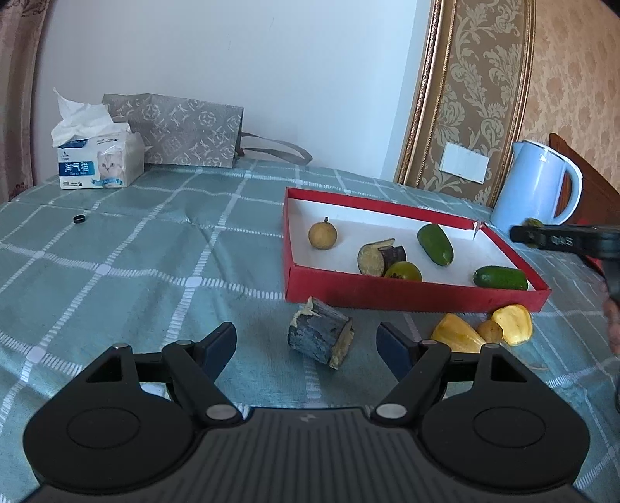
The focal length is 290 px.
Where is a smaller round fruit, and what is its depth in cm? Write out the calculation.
Location: (321, 235)
Opposite edges: (315, 223), (330, 248)
Size in pixels = sqrt((330 - 315)^2 + (248 - 223)^2) = 29 px
Actual size ≈ 2.9 cm
Distance = focal length * actual size / size in pixels = 290 * 2.9 / 29 = 29.0 cm
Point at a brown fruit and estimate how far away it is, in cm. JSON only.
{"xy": [489, 331], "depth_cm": 20.0}
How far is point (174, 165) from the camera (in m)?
0.483
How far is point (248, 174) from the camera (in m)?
0.492
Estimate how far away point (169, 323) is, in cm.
17.7
